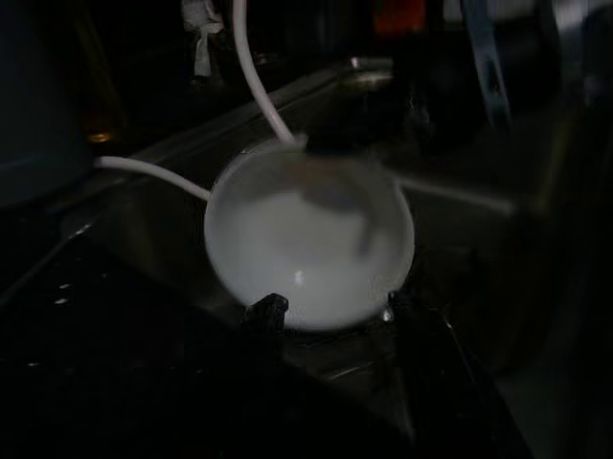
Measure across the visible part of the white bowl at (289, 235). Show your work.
Physical span ~ 13.8 cm
Opposite edges: (205, 217), (410, 262)
Span in pixels = sqrt((410 - 205)**2 + (262 - 217)**2) = 210 px
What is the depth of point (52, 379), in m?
0.156
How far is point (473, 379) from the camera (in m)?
0.071
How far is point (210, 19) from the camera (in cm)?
42.8
